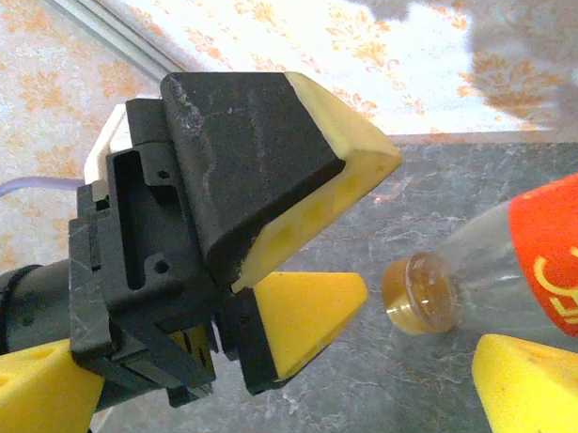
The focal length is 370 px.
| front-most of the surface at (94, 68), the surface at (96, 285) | the surface at (96, 285) |
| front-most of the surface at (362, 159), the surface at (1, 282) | the surface at (362, 159) |
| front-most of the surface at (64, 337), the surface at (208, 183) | the surface at (208, 183) |
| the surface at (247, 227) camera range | 75 mm |
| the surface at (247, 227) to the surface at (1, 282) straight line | 104 mm |
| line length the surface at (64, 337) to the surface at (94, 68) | 487 mm |
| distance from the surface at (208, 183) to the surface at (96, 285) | 41 mm |
